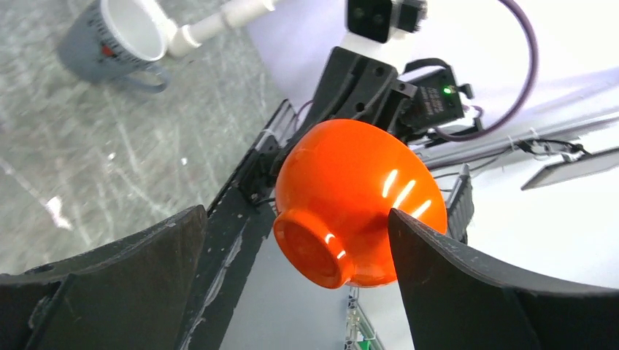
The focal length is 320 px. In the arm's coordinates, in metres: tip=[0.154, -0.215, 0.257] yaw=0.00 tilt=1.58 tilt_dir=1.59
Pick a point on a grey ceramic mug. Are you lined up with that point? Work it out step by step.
Grey ceramic mug: at (112, 45)
Going straight down, the gripper lands at: (21, 296)
Error right in the picture ~ -0.072 m, after correcting for the viewing angle (in raw pixels, the point is right of the landing spot)
Error up in the picture ~ 0.193 m
Picture right, in the arm's axes = (cos(yaw), sin(yaw)) = (cos(0.00), sin(0.00)) = (1.000, 0.000)
Picture up, in the arm's axes = (-sin(yaw), cos(yaw)) = (0.000, 1.000)
Move = error right * picture right + error up * picture up = -0.072 * (1.000, 0.000) + 0.193 * (0.000, 1.000) = (-0.072, 0.193) m
New position = tip + move = (0.154, -0.215) + (-0.072, 0.193) = (0.082, -0.022) m
Length of the move = sqrt((-0.072)**2 + 0.193**2) = 0.206 m
Lined up (within 0.02 m)? 0.206 >= 0.02, so no
